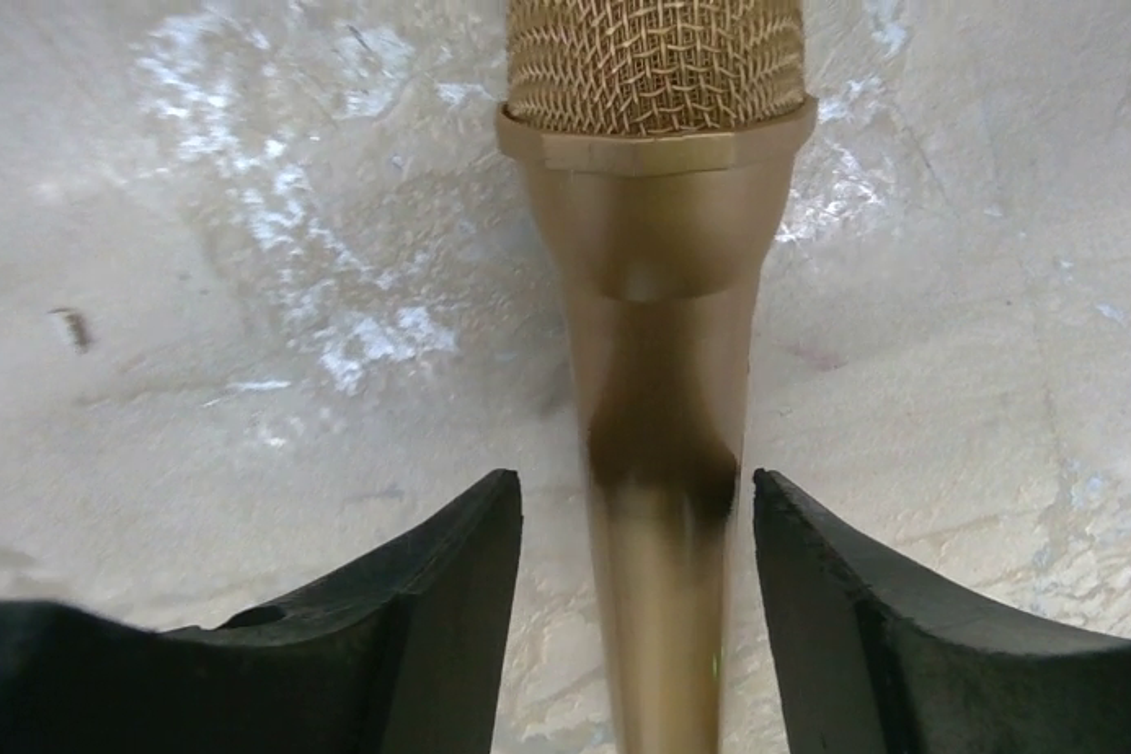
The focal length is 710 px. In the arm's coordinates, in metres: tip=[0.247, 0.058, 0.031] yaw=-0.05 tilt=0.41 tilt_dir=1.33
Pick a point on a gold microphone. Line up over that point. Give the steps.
Gold microphone: pixel (656, 115)
Spot straight below the gripper: (634, 526)
Offset right in the picture: about 0.001 m
Offset up in the picture: about 0.080 m
Picture right, in the arm's axes = (cos(yaw), sin(yaw)) = (cos(-0.05), sin(-0.05)) = (0.999, -0.050)
Picture up, in the arm's axes = (-sin(yaw), cos(yaw)) = (0.050, 0.999)
Move = offset right * picture right + offset up * picture up = 0.001 * (0.999, -0.050) + 0.080 * (0.050, 0.999) = (0.005, 0.080) m
Target = tip + move = (0.247, 0.058) + (0.005, 0.080) = (0.252, 0.138) m
Length of the move = sqrt(0.005^2 + 0.080^2) = 0.080 m
Lined up already (within 0.02 m)? 0.080 >= 0.02, so no
